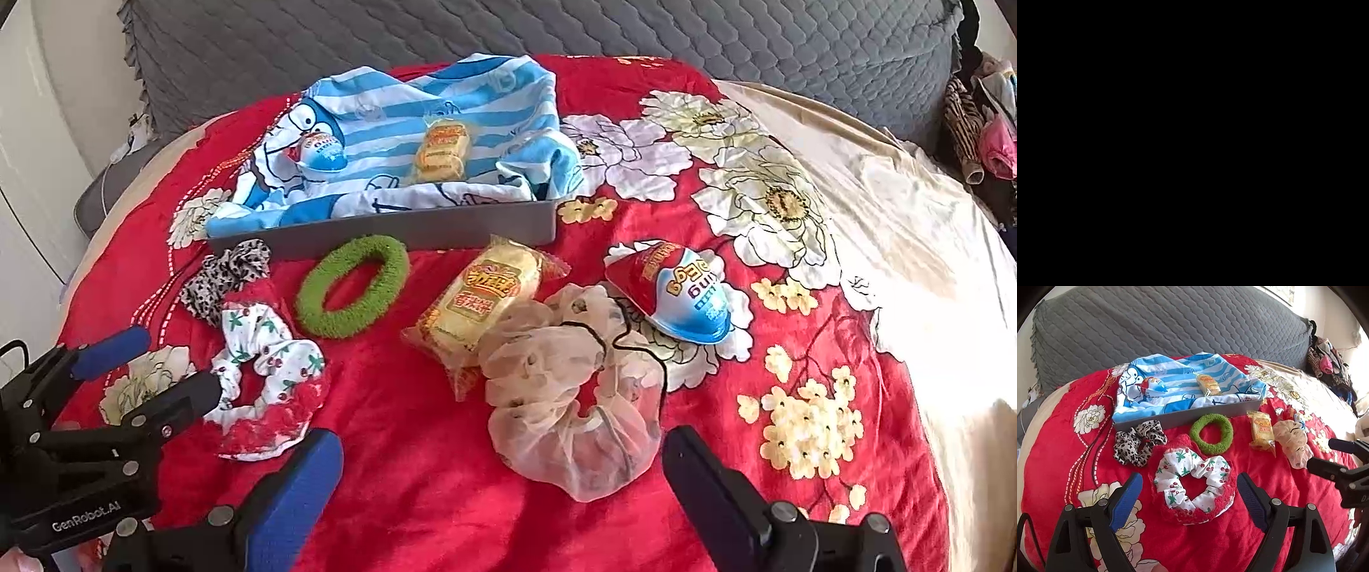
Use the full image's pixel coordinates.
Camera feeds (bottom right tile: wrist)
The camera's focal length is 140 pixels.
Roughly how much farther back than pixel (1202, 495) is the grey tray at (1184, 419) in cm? 8.4 centimetres
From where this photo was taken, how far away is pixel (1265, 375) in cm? 40.2 centimetres
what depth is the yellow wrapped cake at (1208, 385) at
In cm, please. 28.5 centimetres
